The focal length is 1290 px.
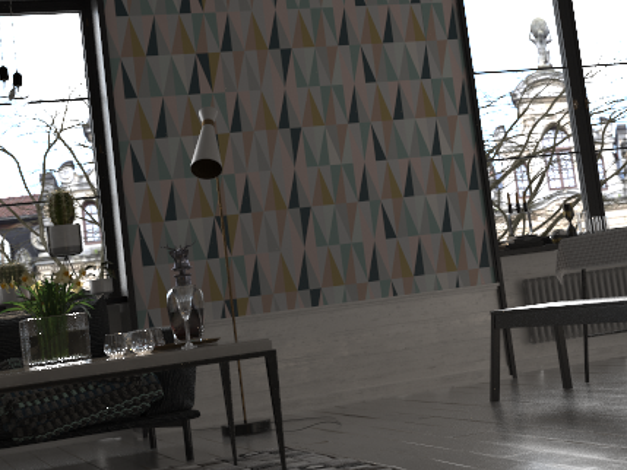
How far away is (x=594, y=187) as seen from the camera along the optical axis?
866 centimetres

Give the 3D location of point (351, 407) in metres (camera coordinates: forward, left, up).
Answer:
(7.44, -0.22, -0.98)

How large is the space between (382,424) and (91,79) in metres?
2.83

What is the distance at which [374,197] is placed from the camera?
7.95m

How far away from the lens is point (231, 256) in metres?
7.64

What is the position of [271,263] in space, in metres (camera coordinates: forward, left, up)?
(7.71, 0.25, -0.16)

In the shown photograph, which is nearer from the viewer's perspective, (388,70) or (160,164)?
(160,164)

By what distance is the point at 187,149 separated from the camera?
7620 mm

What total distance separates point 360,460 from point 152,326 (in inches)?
108

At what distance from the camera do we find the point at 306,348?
7729 millimetres

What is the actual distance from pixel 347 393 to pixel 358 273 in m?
0.72

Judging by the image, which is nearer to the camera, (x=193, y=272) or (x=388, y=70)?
(x=193, y=272)

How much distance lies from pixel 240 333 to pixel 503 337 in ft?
5.55

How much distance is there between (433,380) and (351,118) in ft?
5.49

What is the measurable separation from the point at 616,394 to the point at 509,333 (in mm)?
1957

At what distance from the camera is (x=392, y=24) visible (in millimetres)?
8094

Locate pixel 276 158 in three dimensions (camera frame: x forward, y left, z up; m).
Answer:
(7.78, 0.22, 0.46)

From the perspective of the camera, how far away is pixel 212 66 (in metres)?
7.71

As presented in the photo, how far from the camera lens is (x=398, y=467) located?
15.1 feet

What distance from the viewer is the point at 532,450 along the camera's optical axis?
461 centimetres
